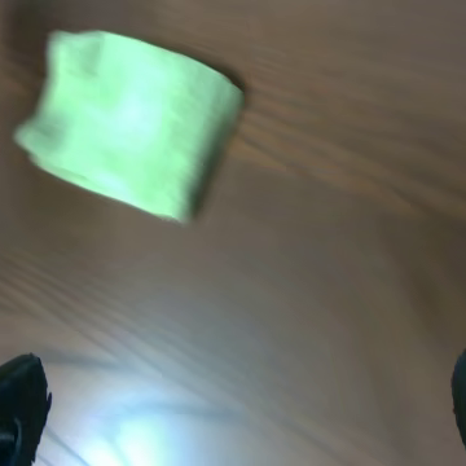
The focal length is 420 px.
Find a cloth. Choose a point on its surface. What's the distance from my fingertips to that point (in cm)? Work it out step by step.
Where the fingertips would meet: at (240, 385), depth ≈ 9.5 cm
Cloth: at (124, 133), depth ≈ 33.3 cm
Ahead = object depth − fingertip depth = 33.3 − 9.5 = 23.8 cm
Right of the fingertips ≈ -9.2 cm
Down from the fingertips ≈ -11.2 cm
Distance = √(ahead² + right² + down²) = √(23.8² + (-9.2)² + (-11.2)²) = 27.9 cm
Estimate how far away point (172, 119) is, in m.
0.323
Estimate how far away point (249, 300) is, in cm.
30.8
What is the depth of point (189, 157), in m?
0.323
